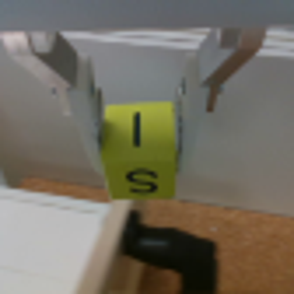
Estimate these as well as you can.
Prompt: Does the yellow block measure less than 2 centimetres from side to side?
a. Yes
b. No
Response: b

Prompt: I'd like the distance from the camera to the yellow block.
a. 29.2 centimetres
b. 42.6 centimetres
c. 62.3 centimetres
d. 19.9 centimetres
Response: d

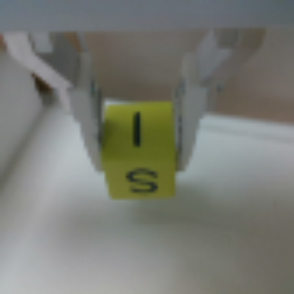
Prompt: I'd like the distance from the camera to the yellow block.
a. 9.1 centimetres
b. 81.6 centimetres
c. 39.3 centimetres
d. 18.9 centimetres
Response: d

